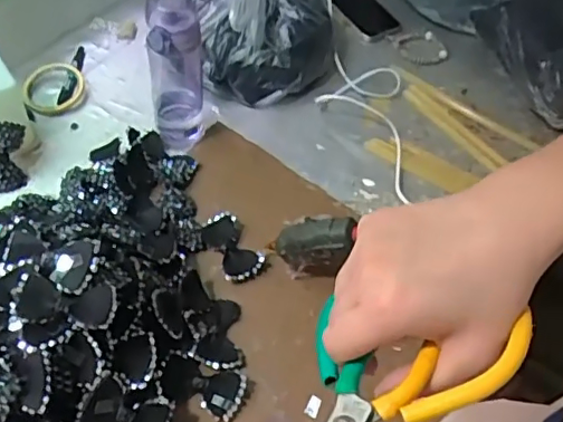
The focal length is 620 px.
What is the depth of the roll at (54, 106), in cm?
94.8
